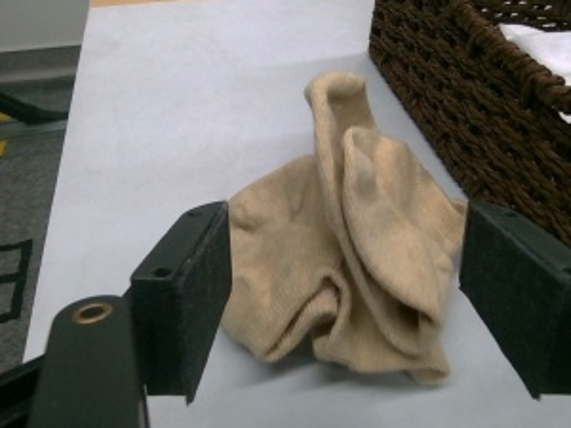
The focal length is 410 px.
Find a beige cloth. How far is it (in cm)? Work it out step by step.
Location: (347, 223)
Edge pixels: (331, 360), (361, 78)
Size in the image = sqrt((361 - 331)^2 + (360 - 78)^2) = 284 px
True size: about 10.3 cm
Depth = focal length * true size / size in the image = 410 * 10.3 / 284 = 14.9 cm
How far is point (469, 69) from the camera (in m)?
0.195
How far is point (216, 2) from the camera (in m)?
0.351
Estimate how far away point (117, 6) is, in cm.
34.1
